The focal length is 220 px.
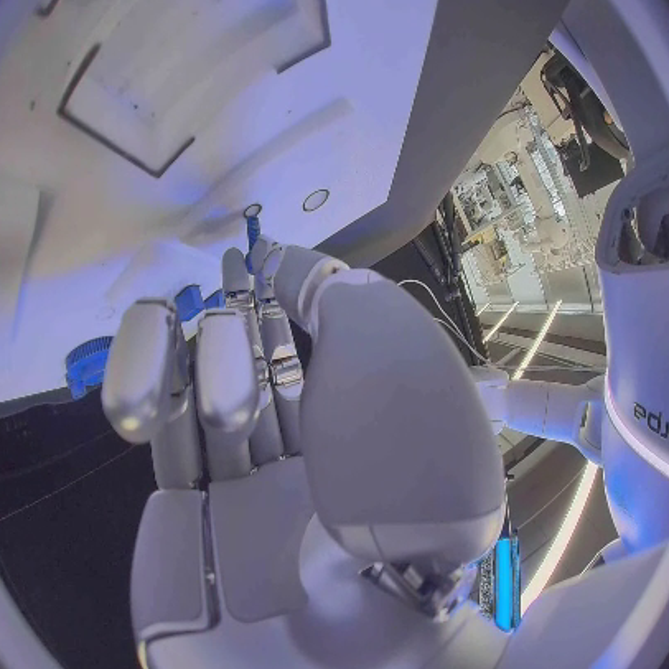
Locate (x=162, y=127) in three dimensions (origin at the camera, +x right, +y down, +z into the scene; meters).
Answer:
(-0.047, -0.046, 0.039)

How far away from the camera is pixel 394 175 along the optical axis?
7.72 inches

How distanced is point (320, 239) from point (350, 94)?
0.158 meters

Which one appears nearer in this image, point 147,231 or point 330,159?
point 147,231

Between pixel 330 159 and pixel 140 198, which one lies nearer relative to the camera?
pixel 140 198

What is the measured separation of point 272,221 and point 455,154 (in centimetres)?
23.2

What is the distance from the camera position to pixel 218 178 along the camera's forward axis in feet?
0.288

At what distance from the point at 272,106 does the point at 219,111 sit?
0.023m

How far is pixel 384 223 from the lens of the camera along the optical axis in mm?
326

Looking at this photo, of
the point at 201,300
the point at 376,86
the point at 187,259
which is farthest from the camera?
the point at 201,300

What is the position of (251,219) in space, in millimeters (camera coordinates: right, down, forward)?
(-50, -56, 122)

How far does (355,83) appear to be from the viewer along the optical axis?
0.080 m

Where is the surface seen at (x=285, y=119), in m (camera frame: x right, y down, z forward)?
(-0.021, -0.077, 0.080)

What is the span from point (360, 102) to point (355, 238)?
224 mm

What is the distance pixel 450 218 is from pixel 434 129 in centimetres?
51.2

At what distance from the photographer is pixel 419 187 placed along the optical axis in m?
0.260

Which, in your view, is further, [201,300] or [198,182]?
[201,300]

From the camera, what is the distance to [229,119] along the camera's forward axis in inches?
2.50

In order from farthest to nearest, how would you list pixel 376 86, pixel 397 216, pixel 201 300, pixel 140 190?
pixel 397 216
pixel 201 300
pixel 376 86
pixel 140 190

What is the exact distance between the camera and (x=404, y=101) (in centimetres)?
10.5

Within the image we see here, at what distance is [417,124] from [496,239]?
11.616 ft

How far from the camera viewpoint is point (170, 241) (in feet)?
0.335

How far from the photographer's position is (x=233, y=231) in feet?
0.427
